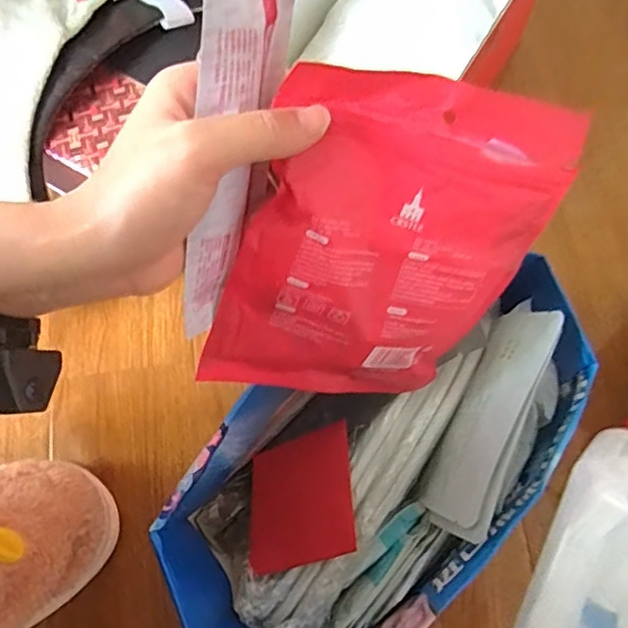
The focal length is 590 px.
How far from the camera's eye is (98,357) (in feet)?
1.742

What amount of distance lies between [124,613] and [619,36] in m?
0.726

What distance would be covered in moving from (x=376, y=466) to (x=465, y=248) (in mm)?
171

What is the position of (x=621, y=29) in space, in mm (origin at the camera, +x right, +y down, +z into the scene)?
(323, -299, 618)

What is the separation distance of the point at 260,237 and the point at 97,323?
13.00 inches

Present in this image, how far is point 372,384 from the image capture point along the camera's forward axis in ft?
1.156

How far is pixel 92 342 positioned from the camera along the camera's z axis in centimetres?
53.6

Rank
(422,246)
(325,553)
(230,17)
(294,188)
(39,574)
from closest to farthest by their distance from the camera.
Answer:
1. (230,17)
2. (294,188)
3. (422,246)
4. (325,553)
5. (39,574)

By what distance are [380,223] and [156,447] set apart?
32.4cm

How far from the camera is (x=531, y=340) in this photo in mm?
357

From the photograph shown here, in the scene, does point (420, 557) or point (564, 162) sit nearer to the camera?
point (564, 162)

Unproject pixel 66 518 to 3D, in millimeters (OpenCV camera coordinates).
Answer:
(-186, 153, 441)

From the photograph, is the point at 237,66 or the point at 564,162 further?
the point at 564,162

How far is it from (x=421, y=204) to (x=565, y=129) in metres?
0.071

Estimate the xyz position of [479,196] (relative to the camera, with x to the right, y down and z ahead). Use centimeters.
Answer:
(7.7, -5.5, 27.4)

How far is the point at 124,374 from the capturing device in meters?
0.527

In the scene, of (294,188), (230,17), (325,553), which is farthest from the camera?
(325,553)

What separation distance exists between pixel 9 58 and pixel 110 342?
24.3 centimetres

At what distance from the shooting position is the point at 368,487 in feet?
1.275

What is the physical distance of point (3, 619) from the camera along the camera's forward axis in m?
0.416

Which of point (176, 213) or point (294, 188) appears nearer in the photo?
point (176, 213)

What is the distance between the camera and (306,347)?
31.0 cm

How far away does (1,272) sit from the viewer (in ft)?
0.783
